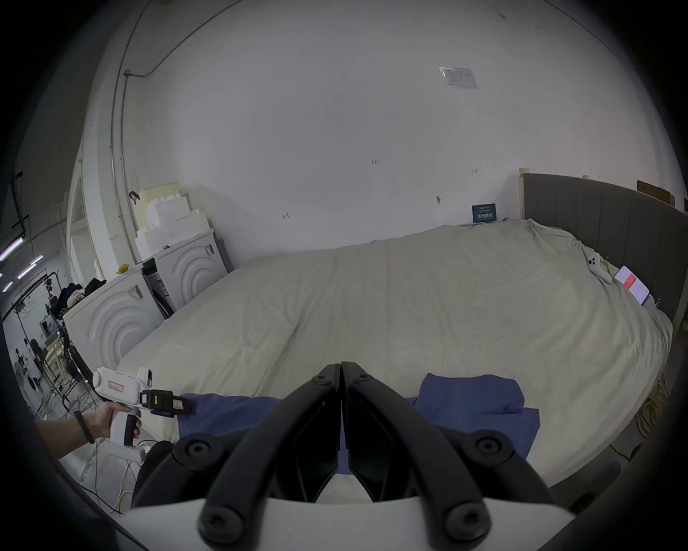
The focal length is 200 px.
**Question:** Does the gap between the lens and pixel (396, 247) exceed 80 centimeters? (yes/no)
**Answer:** yes

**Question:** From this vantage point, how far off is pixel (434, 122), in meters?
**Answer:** 0.902 meters

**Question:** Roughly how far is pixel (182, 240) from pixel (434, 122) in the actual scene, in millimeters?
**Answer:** 1776 millimeters

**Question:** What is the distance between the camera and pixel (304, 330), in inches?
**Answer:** 21.0 inches

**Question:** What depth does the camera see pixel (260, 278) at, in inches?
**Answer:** 39.1 inches

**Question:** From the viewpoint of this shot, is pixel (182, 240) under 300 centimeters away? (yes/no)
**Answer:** yes

